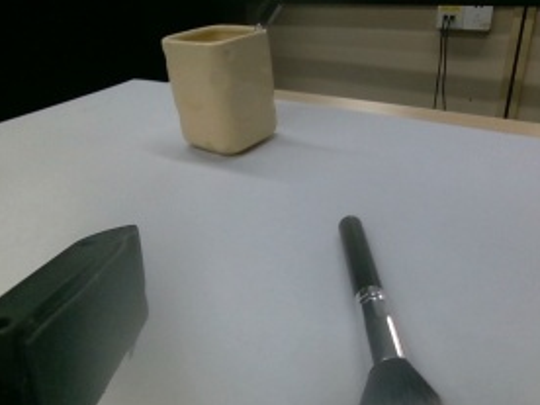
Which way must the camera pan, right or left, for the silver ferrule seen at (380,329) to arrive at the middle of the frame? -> Right
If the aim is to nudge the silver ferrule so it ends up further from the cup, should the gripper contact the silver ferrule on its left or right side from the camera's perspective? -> Left
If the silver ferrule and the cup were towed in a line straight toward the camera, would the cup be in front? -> No
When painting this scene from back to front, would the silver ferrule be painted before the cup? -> No
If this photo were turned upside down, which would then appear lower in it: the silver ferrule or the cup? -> The cup
